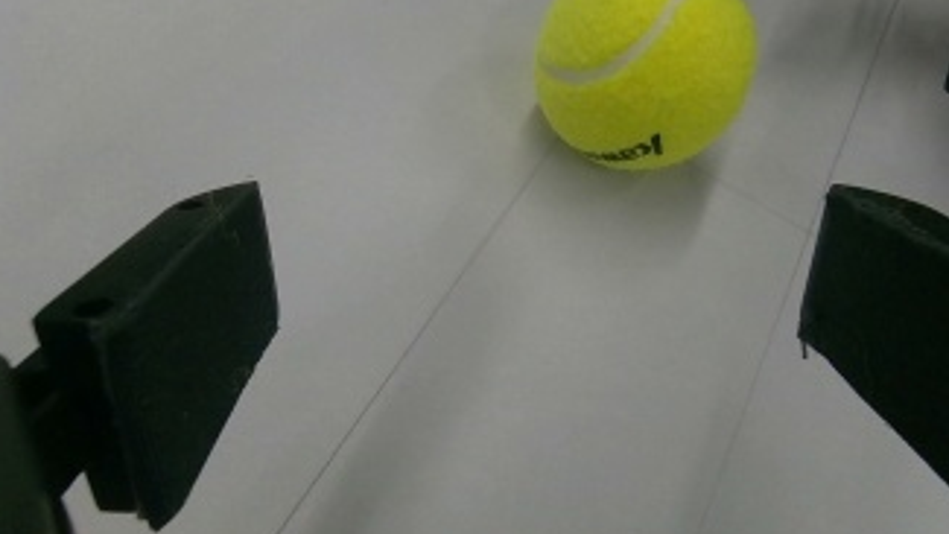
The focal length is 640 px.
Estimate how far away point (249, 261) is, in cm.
9.1
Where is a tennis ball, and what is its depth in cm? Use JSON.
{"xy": [646, 42], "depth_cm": 16.7}
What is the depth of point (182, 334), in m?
0.07
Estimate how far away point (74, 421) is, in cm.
6.6
